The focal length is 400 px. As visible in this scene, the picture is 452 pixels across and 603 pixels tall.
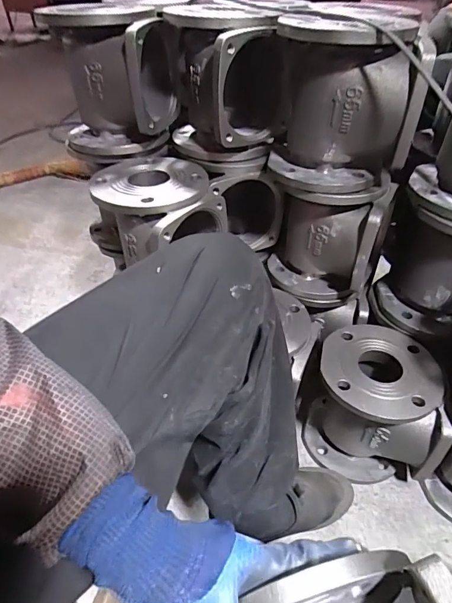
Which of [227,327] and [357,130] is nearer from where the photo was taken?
[227,327]

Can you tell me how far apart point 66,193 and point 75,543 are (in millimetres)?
1442

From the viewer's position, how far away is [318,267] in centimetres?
69.6

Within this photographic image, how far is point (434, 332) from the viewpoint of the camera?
621 millimetres

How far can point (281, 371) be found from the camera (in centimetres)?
46.3

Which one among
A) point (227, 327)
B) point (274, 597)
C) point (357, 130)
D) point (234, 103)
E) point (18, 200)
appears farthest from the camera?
point (18, 200)

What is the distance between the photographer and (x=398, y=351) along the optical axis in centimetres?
61.6

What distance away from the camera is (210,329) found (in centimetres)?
33.2

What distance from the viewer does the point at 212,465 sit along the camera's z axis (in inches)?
18.30

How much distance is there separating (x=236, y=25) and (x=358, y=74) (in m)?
0.177

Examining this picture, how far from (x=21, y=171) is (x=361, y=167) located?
4.523ft

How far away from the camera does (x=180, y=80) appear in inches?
30.62

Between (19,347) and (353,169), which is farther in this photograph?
(353,169)

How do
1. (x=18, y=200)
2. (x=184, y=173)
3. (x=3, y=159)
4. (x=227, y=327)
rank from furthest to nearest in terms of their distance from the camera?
(x=3, y=159) > (x=18, y=200) > (x=184, y=173) > (x=227, y=327)

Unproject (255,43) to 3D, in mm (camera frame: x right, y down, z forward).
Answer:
(39, -338, 538)

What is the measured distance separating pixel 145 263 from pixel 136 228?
277 mm

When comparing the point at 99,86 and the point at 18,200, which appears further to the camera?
the point at 18,200

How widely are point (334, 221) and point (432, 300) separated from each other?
7.66 inches

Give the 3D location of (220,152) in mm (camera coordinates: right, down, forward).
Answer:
(-9, -242, 665)

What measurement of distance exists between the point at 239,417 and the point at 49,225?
113.5 cm

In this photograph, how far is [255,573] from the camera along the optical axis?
0.240 meters

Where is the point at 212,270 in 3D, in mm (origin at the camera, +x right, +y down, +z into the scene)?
(-11, -25, 336)

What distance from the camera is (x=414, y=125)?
1.706 feet
